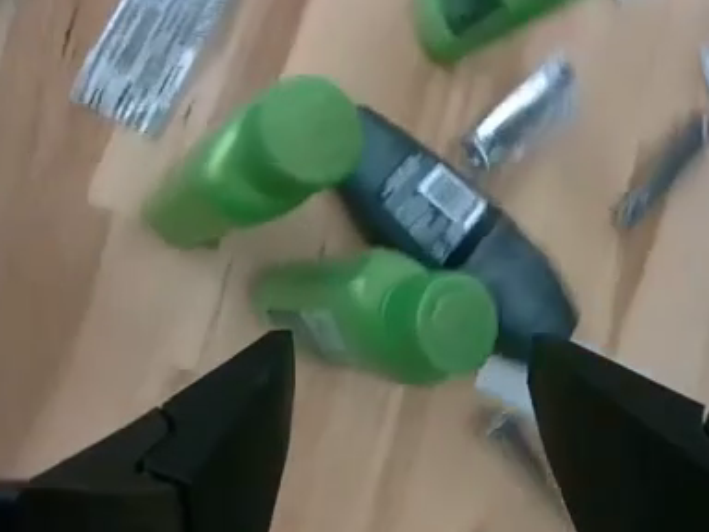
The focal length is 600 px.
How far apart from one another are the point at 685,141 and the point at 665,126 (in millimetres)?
14

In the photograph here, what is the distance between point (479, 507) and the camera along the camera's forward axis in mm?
256

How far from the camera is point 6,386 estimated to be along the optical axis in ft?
0.571

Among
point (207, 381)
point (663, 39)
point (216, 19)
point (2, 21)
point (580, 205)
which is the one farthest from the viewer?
point (663, 39)

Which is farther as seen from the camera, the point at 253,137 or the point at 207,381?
the point at 253,137

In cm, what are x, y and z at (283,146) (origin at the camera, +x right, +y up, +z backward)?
(-1.3, 2.2, -11.2)

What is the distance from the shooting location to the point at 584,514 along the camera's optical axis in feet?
0.281

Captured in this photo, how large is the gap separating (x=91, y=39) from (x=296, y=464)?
0.157 metres

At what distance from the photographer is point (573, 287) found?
0.282 m

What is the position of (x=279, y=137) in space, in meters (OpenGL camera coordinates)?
(-0.014, 0.024, -0.112)

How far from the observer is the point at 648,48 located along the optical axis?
0.308m

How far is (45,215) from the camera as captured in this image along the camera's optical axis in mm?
179

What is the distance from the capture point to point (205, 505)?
6.3cm

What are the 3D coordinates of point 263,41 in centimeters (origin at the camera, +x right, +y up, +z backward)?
(-3.2, 7.9, -21.1)

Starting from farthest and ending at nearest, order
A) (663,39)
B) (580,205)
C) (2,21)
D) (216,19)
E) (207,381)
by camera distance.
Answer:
(663,39)
(580,205)
(216,19)
(2,21)
(207,381)

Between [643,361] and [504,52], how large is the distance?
17.1 centimetres

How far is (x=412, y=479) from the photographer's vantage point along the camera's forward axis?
240 mm

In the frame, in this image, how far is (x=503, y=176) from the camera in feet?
0.859

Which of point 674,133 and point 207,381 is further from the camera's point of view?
point 674,133

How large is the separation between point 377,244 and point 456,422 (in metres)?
0.087

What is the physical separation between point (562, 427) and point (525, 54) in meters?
0.218

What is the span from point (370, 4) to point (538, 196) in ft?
0.367
